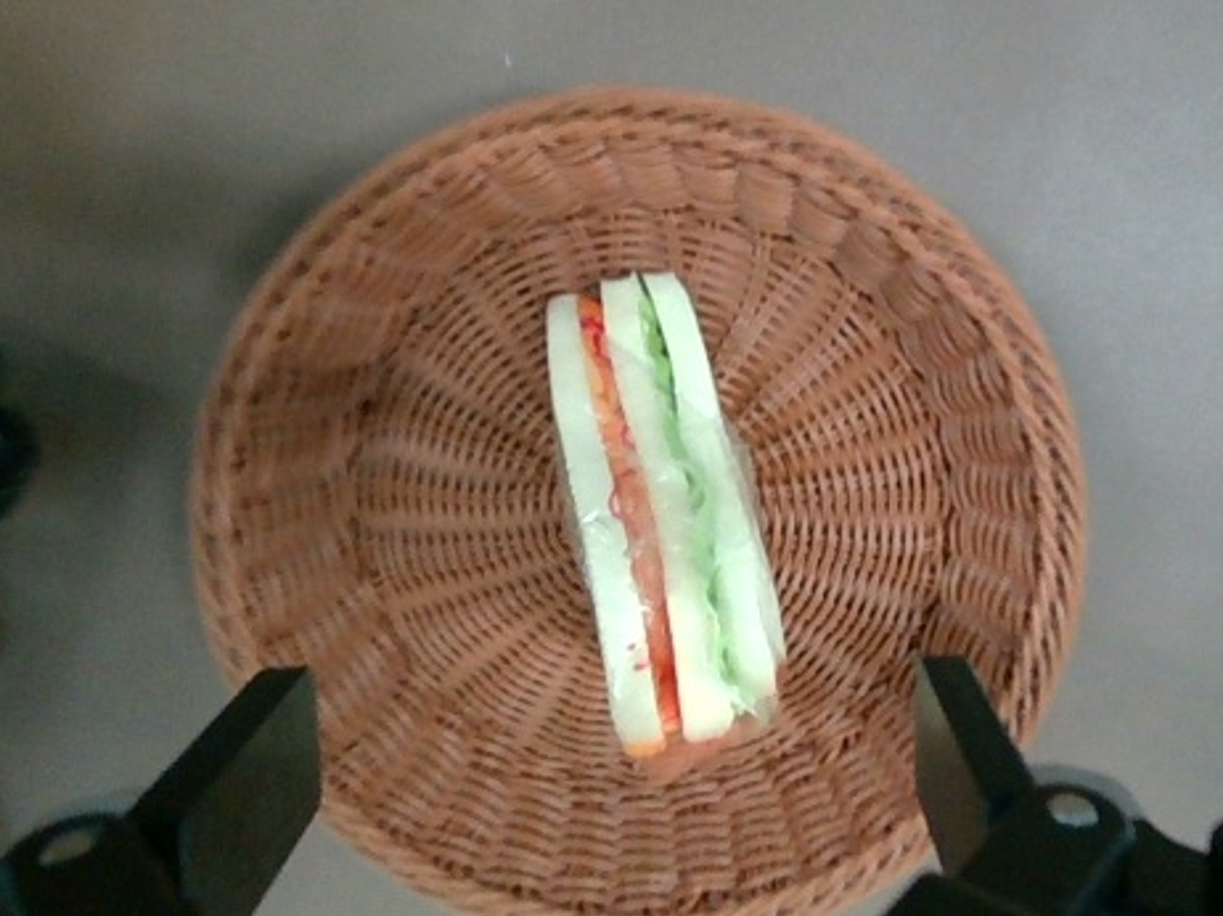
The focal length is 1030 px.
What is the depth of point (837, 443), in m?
0.37
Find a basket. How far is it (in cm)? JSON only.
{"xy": [387, 475], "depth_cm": 37.4}
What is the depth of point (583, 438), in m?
0.31
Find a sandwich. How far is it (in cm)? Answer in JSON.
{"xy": [665, 517], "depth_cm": 29.5}
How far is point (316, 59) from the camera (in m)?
0.37
